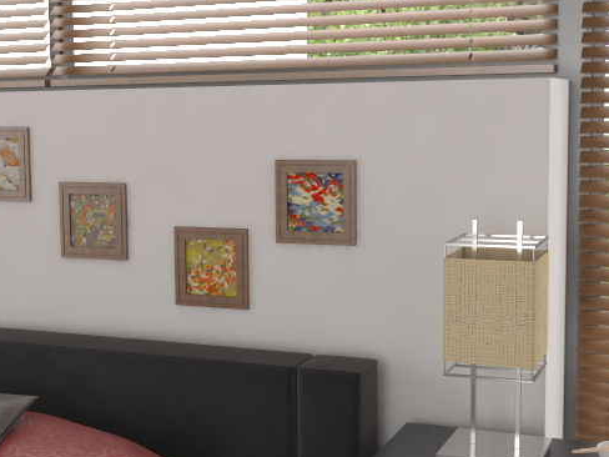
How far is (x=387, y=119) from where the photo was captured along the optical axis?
256 cm

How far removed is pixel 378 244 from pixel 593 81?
64 centimetres

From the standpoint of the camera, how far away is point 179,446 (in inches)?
103

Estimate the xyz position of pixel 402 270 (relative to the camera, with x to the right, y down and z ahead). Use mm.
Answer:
(224, 96, 2587)

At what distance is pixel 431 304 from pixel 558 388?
15.6 inches

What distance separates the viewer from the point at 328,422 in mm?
2485

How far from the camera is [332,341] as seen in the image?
267cm

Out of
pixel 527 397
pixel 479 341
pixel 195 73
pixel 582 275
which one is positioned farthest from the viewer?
pixel 195 73

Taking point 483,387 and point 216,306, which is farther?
point 216,306

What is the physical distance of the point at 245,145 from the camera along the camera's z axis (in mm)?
2690

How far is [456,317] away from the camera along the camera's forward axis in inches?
88.3

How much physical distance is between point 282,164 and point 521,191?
56 cm

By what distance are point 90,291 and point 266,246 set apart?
1.72 ft

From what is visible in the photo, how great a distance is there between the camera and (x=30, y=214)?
2.93 m

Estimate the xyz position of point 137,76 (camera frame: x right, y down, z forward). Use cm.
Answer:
(-47, -43, 311)

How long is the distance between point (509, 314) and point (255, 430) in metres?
0.69

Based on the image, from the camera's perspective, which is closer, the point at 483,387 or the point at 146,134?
the point at 483,387

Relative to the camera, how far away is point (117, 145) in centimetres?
281

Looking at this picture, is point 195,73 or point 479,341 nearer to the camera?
point 479,341

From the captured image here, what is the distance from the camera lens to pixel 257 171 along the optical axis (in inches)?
106

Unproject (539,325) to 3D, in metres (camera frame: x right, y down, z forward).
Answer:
(0.46, 0.19, 2.25)

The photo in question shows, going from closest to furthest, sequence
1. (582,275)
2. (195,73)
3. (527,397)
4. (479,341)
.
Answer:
(479,341) < (527,397) < (582,275) < (195,73)

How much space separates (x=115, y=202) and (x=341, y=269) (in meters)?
0.62
